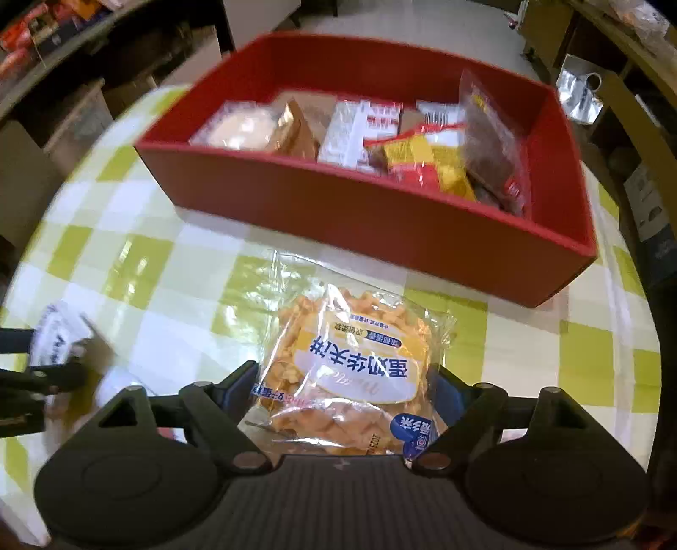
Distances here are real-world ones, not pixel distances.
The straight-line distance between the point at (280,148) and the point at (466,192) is 4.6 inches.
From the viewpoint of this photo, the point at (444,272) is 7.0 inches away.
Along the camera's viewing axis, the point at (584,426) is 2.3 inches out.
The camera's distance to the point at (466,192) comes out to 6.8 inches.
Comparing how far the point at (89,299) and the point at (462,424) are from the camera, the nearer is the point at (462,424).
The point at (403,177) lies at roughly 6.7 inches from the camera.
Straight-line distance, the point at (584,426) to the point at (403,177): 6.1 inches.
